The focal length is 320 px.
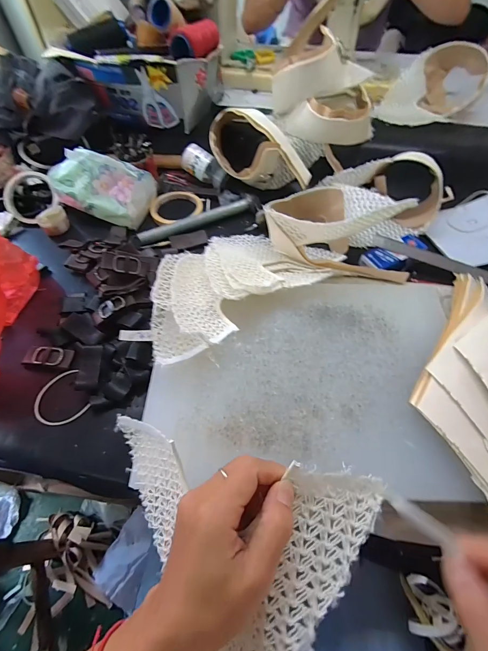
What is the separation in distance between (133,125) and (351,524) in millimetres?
727

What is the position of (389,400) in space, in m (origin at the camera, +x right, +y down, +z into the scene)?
(0.158, 0.081, 0.349)

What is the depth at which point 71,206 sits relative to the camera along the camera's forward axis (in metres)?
0.56

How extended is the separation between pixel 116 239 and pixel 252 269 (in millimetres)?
263

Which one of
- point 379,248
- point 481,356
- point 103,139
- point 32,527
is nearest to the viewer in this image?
point 481,356

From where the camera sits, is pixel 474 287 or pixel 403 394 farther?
pixel 474 287

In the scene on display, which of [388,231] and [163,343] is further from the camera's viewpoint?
[388,231]

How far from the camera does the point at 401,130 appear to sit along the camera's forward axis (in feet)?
2.00

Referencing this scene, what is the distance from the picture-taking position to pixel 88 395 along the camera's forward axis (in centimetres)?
38.7

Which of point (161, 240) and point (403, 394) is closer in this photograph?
point (403, 394)

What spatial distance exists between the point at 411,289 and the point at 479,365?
0.15 m

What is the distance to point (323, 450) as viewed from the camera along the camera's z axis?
32.1cm

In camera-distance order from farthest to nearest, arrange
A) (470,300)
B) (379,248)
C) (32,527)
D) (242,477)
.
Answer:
(32,527)
(379,248)
(470,300)
(242,477)

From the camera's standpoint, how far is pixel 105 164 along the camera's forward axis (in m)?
0.52

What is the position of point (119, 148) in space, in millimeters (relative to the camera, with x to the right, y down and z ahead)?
(-221, -313, 563)

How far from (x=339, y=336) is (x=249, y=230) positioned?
0.27 m

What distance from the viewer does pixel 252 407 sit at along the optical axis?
345 millimetres

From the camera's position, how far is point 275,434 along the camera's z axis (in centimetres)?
33.0

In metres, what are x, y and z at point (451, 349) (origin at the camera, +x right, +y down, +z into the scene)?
(0.231, 0.027, 0.357)

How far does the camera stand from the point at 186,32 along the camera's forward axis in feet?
1.70

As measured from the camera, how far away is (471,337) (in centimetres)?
35.8

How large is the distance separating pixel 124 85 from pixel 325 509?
69.4 centimetres

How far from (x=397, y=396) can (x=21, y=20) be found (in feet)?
7.32
